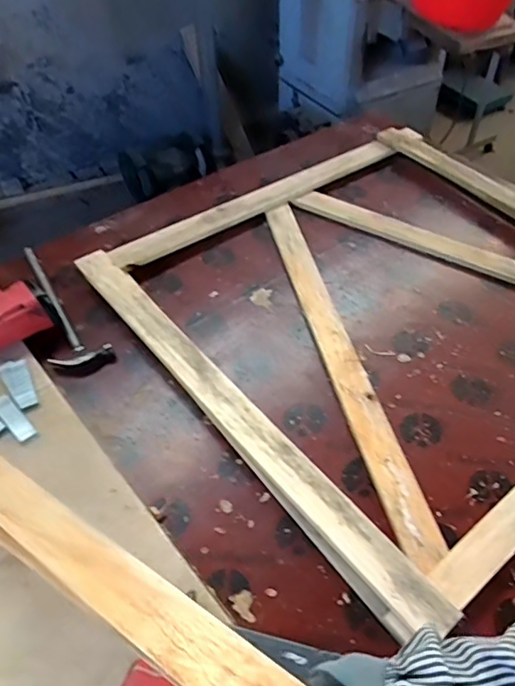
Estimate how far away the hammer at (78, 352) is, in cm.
97.4
